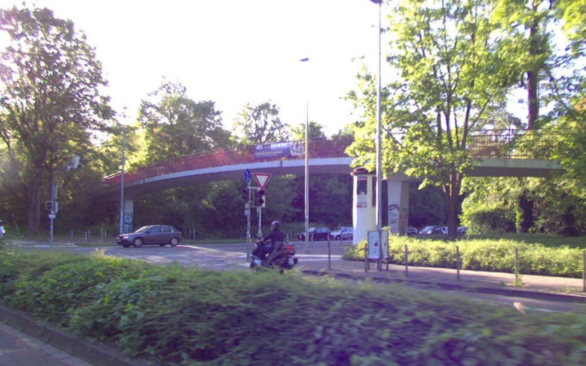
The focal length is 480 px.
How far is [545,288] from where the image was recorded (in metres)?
11.0

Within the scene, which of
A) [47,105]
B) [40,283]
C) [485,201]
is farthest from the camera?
[47,105]

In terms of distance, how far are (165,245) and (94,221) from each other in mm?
48171

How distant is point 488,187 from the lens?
32.7 meters

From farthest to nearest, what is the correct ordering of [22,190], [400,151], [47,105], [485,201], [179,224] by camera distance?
[179,224]
[22,190]
[47,105]
[485,201]
[400,151]

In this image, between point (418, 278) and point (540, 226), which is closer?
point (418, 278)

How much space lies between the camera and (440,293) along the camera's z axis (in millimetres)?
11486

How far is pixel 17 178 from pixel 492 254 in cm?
4131

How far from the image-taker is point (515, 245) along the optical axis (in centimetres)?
1522

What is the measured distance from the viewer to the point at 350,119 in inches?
766

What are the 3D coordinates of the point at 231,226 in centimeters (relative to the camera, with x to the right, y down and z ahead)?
(-607, 429, 4779)

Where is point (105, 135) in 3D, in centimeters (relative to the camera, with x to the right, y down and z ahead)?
(-1659, -401, 4410)

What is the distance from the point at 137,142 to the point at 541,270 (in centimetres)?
4371

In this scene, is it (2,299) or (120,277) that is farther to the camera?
(2,299)

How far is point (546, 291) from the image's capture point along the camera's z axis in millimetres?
10652

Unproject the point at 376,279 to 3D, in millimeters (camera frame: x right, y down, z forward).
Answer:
(2427, 2726, 13639)

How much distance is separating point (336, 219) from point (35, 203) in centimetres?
3386

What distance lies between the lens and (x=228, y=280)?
14.4m

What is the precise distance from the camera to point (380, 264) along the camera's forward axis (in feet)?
58.0

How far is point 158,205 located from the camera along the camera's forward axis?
56.1 m

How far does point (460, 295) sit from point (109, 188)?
46.7 meters

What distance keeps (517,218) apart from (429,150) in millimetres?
14514

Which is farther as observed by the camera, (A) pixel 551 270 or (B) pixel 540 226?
(B) pixel 540 226
